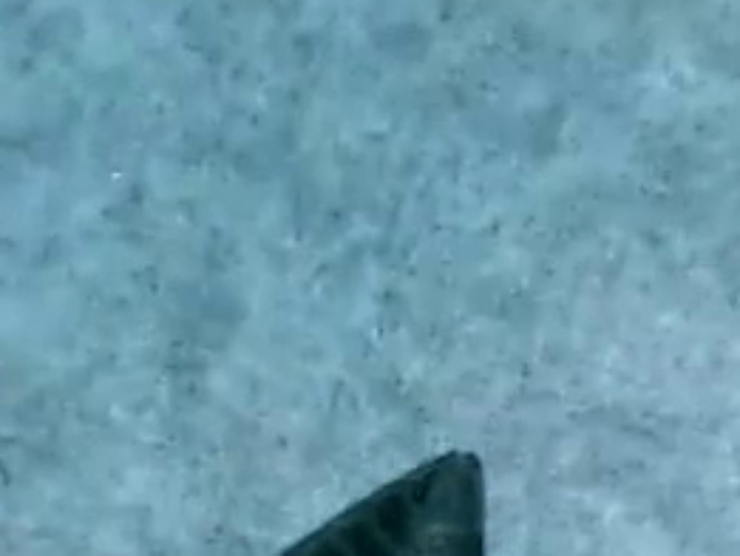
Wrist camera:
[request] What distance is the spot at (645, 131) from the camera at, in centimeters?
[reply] 14 cm.
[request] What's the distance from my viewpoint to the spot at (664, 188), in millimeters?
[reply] 139 mm.
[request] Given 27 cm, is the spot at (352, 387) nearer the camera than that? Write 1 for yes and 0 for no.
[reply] 1
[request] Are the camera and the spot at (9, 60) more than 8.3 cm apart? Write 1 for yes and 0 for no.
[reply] 1
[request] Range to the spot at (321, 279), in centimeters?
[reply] 14 cm.
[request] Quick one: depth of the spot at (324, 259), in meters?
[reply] 0.14 m.
